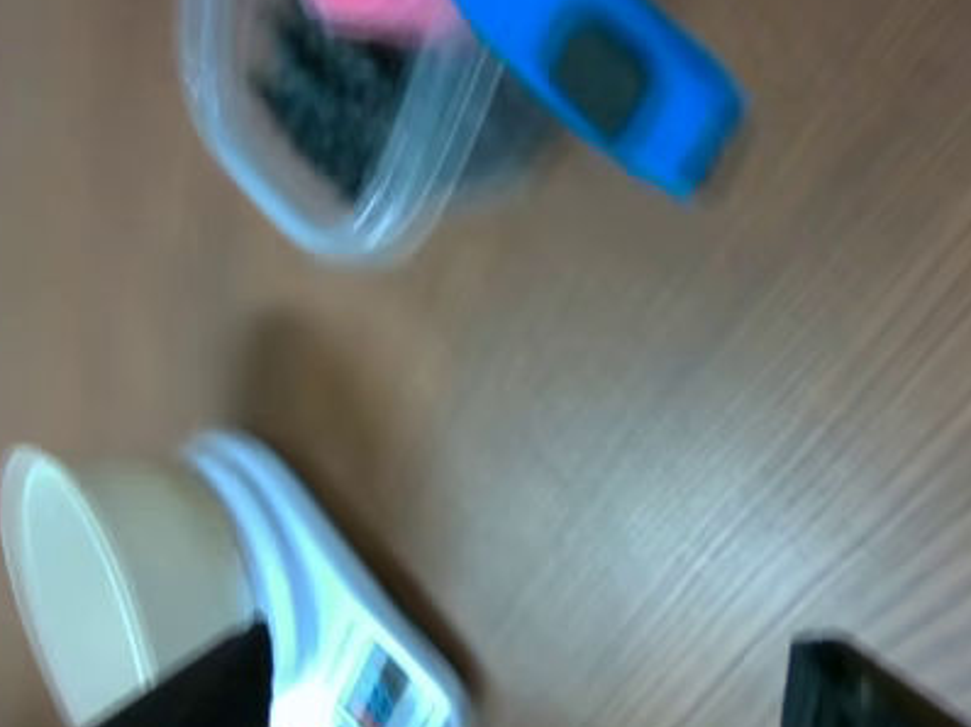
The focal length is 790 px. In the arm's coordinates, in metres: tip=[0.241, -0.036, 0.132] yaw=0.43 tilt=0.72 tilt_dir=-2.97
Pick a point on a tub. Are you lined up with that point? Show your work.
Tub: at (296, 174)
Where the gripper would land if lowered straight down: (911, 407)
Error right in the image ≈ -0.172 m
Error up in the image ≈ 0.057 m
Image right, in the arm's axes = (cos(yaw), sin(yaw)) = (cos(0.43), sin(0.43)) = (0.909, 0.417)
Image up, in the arm's axes = (-sin(yaw), cos(yaw)) = (-0.417, 0.909)
Move = error right × image right + error up × image up = -0.172 × (0.909, 0.417) + 0.057 × (-0.417, 0.909) = (-0.180, -0.020) m
Goal = tip + move = (0.241, -0.036) + (-0.180, -0.020) = (0.061, -0.056) m
Length of the move = √((-0.180)² + (-0.020)²) = 0.181 m
Lined up (within 0.02 m)? 0.181 ≥ 0.02, so no
